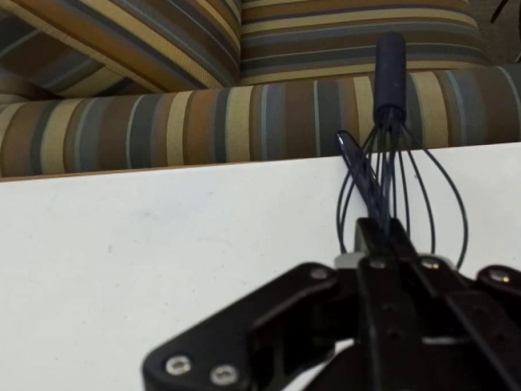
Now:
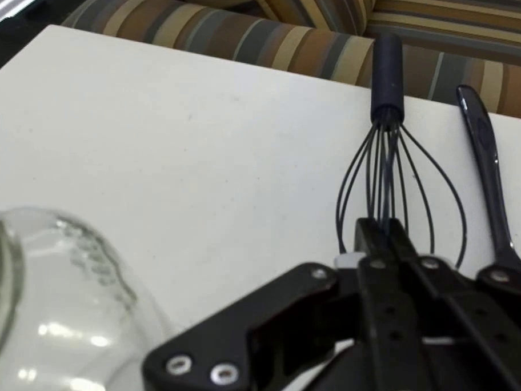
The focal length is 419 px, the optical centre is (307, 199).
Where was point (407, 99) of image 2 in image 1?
[298, 161]
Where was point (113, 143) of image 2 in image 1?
[47, 298]
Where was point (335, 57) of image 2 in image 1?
[222, 121]
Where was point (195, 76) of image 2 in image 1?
[99, 199]
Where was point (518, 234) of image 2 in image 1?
hidden
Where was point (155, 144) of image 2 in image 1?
[87, 285]
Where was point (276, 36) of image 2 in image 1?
[161, 115]
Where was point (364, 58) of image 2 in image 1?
[249, 113]
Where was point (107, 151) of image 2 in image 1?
[44, 309]
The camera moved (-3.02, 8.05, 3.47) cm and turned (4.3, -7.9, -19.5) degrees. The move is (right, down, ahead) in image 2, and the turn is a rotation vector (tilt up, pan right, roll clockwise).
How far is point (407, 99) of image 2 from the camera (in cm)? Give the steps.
Same point in image 1: (298, 161)
Lens distortion: small
Without the rotation = (298, 161) rotated by (-4.3, 7.9, 19.5) degrees = (363, 201)
Parallax in y = 201 - 99 = 102 px
Pixels from centre = 201 - 199 = 2 px
Depth = (focal length · move down - pixels from centre · move ahead) / parallax = (419 · 8.05 - 2 · 3.47) / 102 = (3372.95 - 6.94) / 102 = 3366.01 / 102 = 33.0 cm
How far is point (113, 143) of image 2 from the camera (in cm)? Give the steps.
Same point in image 1: (47, 298)
Lens distortion: small
Without the rotation = (47, 298) rotated by (-4.3, 7.9, 19.5) degrees = (96, 244)
Parallax in y = 244 - 143 = 101 px
Pixels from centre = 244 - 199 = 45 px
Depth = (focal length · move down - pixels from centre · move ahead) / parallax = (419 · 8.05 - 45 · 3.47) / 101 = (3372.95 - 156.15) / 101 = 3216.8 / 101 = 31.8 cm
